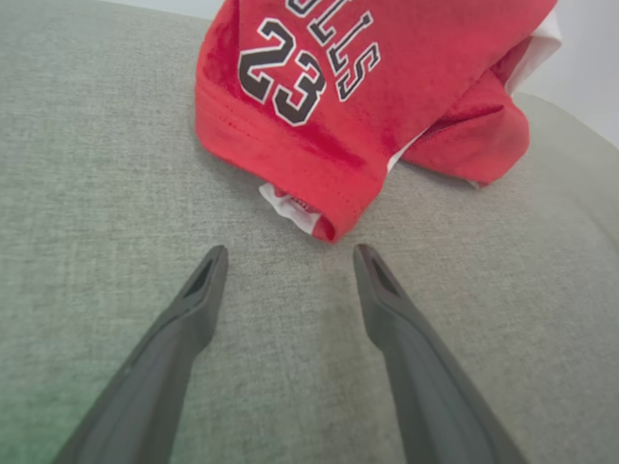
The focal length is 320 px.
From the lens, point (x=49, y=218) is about 9 cm away.
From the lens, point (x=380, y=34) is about 14 cm away.
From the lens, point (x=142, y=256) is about 9 cm away.
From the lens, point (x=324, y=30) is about 13 cm away.
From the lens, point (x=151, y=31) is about 20 cm away.
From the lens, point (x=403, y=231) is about 14 cm away.
